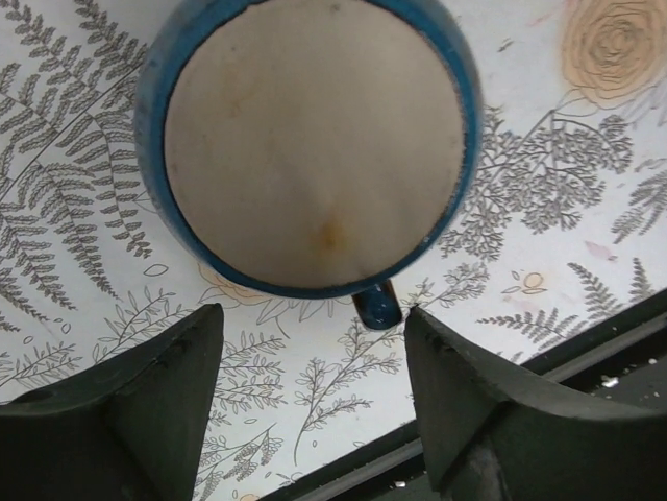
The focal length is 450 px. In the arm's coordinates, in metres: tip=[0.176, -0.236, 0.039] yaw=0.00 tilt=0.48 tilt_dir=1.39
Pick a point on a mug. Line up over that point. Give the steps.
Mug: at (434, 28)
Going straight down, the gripper lands at: (305, 274)
Error right in the image ≈ 0.022 m
Error up in the image ≈ 0.082 m
Image right, in the arm's axes = (cos(yaw), sin(yaw)) = (cos(0.00), sin(0.00)) = (1.000, 0.000)
Image up, in the arm's axes = (-sin(yaw), cos(yaw)) = (0.000, 1.000)
Move = error right * image right + error up * image up = 0.022 * (1.000, 0.000) + 0.082 * (0.000, 1.000) = (0.022, 0.082) m
Target = tip + move = (0.176, -0.236) + (0.022, 0.082) = (0.198, -0.154) m
Length of the move = sqrt(0.022^2 + 0.082^2) = 0.085 m
Lined up to begin with (within 0.02 m)? 0.085 >= 0.02, so no
